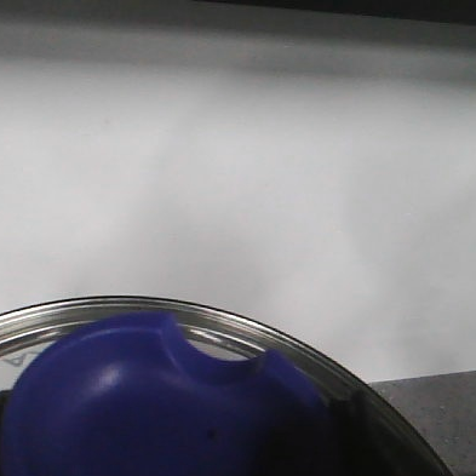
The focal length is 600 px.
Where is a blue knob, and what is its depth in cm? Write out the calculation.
Location: (160, 460)
Edge pixels: (0, 446), (337, 446)
Span in the image = 337 - 0 = 337 px
Actual span ~ 5.3 cm
Distance from the camera = focal length * actual span / span in the image = 600 * 5.3 / 337 = 9.4 cm
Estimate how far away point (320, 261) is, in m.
0.412
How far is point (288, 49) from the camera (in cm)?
31.6
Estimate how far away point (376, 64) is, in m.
0.336
